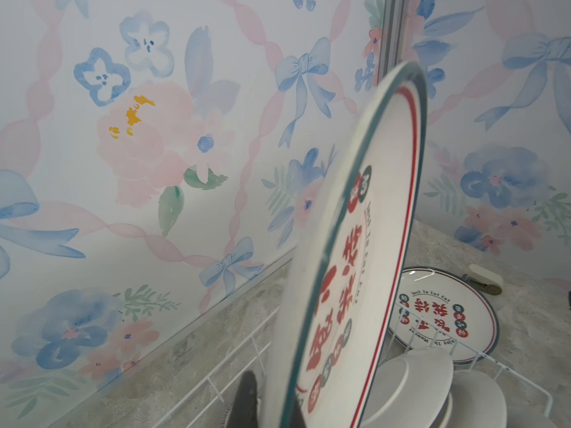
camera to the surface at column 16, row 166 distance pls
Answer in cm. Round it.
32 centimeters.
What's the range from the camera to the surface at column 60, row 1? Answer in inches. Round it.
12 inches.
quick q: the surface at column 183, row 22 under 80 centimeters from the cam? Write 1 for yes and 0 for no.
1
